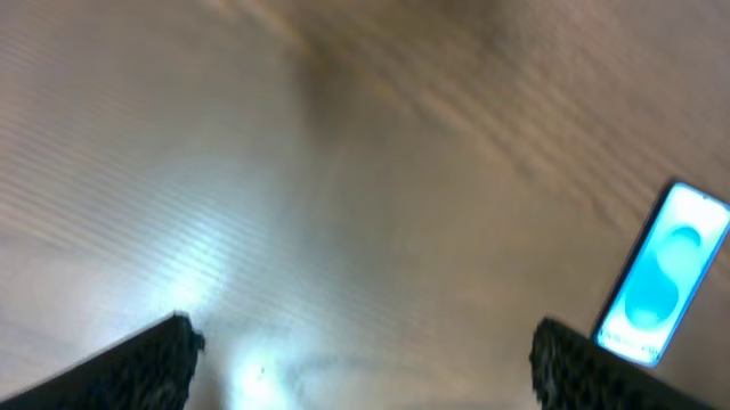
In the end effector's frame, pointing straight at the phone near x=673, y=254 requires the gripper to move down.
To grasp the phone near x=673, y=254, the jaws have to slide right.
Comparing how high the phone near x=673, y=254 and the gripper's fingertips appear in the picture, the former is higher.
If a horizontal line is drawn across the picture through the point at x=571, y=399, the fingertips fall above it.
